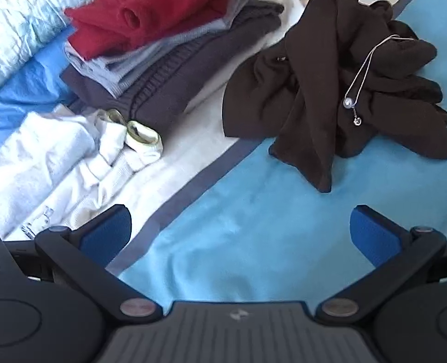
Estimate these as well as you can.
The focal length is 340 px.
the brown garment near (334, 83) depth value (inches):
14.1
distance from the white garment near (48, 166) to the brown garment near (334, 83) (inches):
13.9
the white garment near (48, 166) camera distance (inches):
15.3
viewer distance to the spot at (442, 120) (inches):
12.1
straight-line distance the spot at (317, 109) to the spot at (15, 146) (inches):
16.9
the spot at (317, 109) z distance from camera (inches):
14.2
